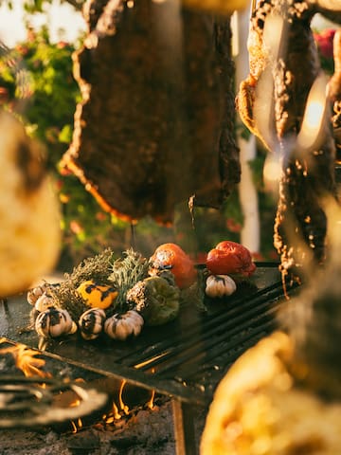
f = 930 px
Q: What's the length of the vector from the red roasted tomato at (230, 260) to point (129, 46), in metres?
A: 0.57 m
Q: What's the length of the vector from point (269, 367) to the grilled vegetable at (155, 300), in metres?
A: 0.49 m
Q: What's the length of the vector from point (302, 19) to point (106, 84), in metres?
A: 0.22 m
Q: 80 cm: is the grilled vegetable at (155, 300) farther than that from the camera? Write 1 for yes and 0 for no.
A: 1
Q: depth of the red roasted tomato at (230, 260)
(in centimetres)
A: 139 cm
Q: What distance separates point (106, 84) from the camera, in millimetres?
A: 888 mm
